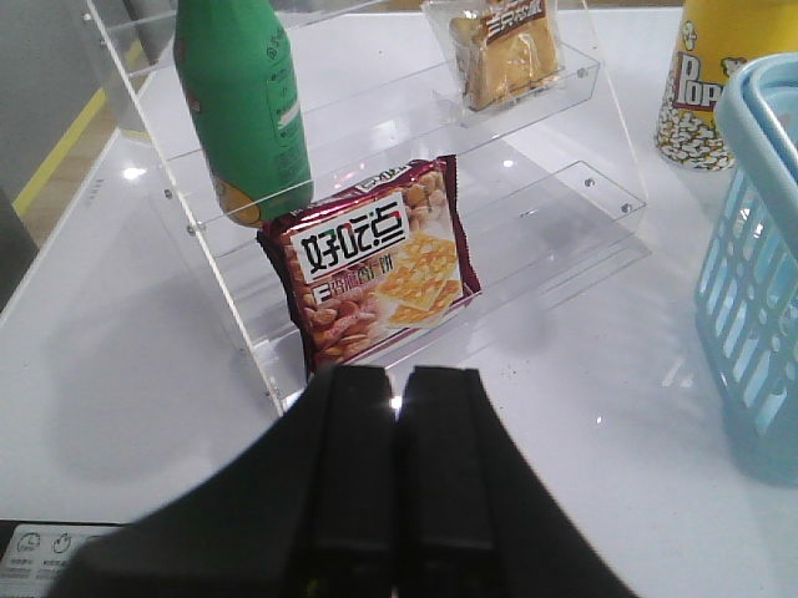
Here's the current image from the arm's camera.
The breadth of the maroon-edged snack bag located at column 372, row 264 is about fourteen centimetres.
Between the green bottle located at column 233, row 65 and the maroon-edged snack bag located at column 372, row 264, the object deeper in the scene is the maroon-edged snack bag.
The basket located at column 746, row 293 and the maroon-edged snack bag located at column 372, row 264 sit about twenty-three centimetres from each other.
